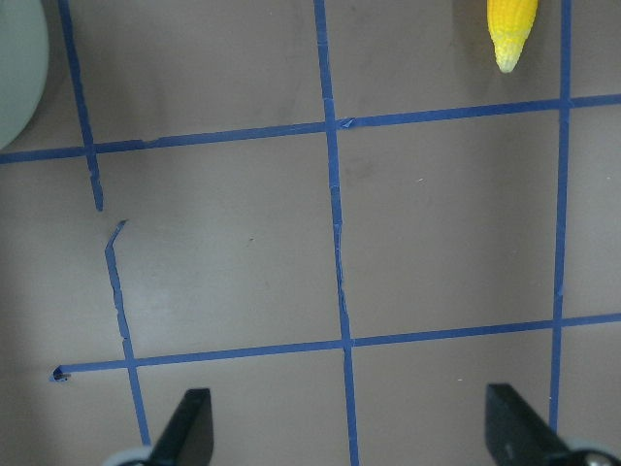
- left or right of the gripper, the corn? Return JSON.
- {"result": "right"}
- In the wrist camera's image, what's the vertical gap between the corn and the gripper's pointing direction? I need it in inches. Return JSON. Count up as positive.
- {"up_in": 8.8}
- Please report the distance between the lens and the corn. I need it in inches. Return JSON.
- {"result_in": 15.7}
